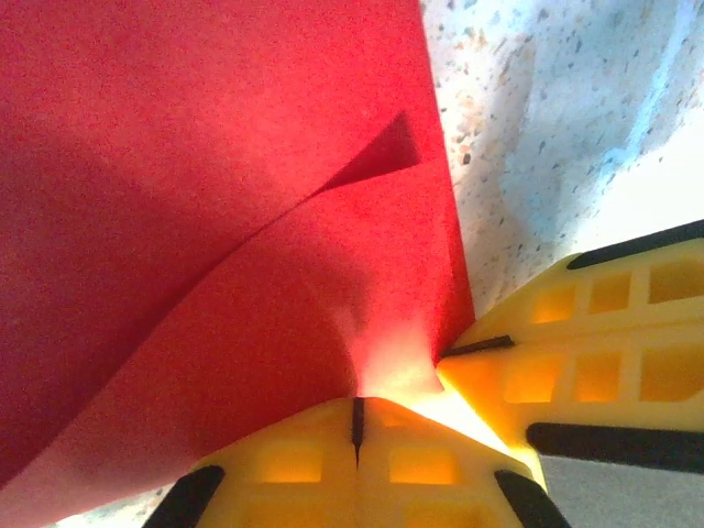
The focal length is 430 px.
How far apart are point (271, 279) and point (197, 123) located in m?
0.024

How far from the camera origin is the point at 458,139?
2.87 inches

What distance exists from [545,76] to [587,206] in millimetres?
47

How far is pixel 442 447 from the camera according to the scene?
6.8cm

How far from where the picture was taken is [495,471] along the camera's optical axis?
0.200 ft

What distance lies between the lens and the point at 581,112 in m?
0.090

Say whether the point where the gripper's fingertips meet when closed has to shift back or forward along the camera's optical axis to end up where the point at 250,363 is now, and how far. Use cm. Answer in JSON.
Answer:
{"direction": "back", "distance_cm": 2.4}

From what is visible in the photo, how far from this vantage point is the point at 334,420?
7.7 centimetres

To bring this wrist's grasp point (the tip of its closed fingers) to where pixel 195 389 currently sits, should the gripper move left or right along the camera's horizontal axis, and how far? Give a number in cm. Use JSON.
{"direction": "left", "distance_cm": 2.5}

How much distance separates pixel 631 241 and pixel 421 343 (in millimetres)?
50

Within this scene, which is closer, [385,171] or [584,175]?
[385,171]

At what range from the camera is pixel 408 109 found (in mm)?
63

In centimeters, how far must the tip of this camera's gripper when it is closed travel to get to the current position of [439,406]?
3.3

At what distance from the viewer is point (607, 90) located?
0.091 metres

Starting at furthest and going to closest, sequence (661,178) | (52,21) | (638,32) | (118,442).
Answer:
(661,178) → (638,32) → (118,442) → (52,21)

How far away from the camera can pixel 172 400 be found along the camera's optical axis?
0.064 m

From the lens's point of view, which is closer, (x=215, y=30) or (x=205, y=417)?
(x=215, y=30)

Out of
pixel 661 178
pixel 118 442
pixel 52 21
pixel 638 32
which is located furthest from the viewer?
pixel 661 178

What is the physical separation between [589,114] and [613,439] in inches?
2.60

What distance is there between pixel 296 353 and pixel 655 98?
0.105 m

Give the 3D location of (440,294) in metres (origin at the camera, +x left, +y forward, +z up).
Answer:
(-0.019, 0.090, -0.006)

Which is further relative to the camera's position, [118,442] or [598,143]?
[598,143]

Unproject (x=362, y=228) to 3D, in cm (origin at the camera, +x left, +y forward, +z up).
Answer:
(-0.2, 6.8, 0.6)

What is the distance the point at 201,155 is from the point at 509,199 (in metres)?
0.065

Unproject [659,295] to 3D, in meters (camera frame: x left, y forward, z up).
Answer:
(-0.059, 0.081, -0.006)

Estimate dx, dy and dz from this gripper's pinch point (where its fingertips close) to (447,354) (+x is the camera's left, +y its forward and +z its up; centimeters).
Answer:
(-2.2, 0.9, 1.2)

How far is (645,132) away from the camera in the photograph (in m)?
0.110
